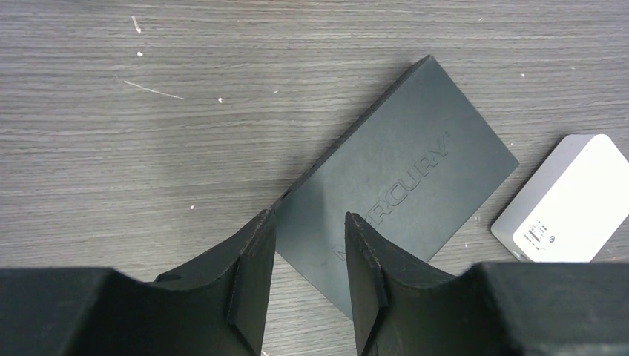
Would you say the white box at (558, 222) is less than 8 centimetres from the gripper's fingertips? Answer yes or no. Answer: no
